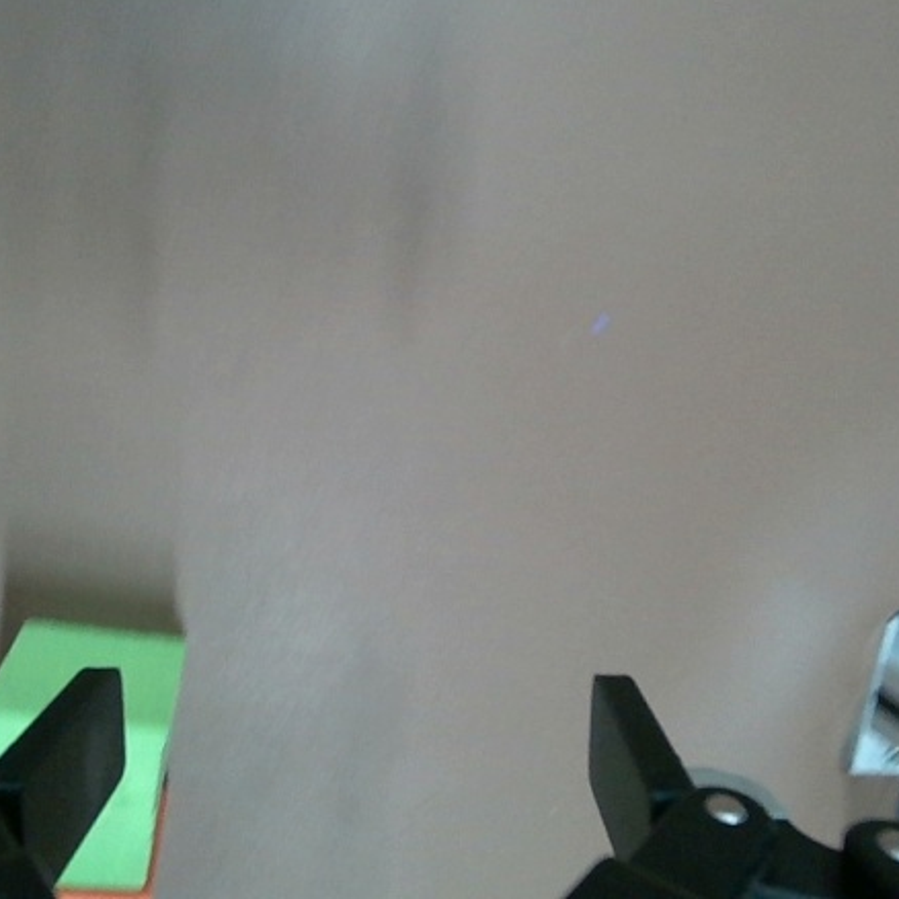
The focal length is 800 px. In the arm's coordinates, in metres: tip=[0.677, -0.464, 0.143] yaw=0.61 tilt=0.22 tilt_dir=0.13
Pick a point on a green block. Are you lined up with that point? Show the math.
Green block: at (111, 858)
Where the gripper would land: (306, 506)
Gap right in the picture ~ -0.071 m
Gap up in the picture ~ -0.093 m
Picture right, in the arm's axes = (cos(yaw), sin(yaw)) = (cos(0.61), sin(0.61)) = (0.820, 0.573)
Picture up, in the arm's axes = (-sin(yaw), cos(yaw)) = (-0.573, 0.820)
Move = gap right * picture right + gap up * picture up = -0.071 * (0.820, 0.573) + (-0.093) * (-0.573, 0.820) = (-0.005, -0.117) m
Goal = tip + move = (0.677, -0.464) + (-0.005, -0.117) = (0.672, -0.581) m
Length of the move = sqrt((-0.005)**2 + (-0.117)**2) = 0.117 m
Lined up (within 0.02 m)? 0.117 >= 0.02, so no
